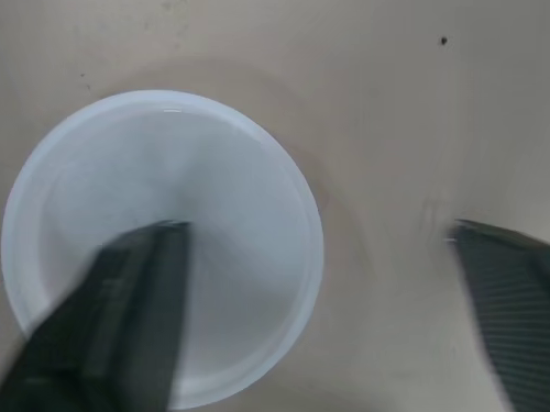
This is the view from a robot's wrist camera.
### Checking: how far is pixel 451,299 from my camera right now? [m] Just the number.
0.098

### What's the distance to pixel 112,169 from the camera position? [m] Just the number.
0.094

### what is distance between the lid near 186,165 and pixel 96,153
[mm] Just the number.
20

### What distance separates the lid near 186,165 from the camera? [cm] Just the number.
9.4

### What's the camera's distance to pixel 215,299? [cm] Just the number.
9.7

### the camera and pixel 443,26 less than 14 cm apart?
yes

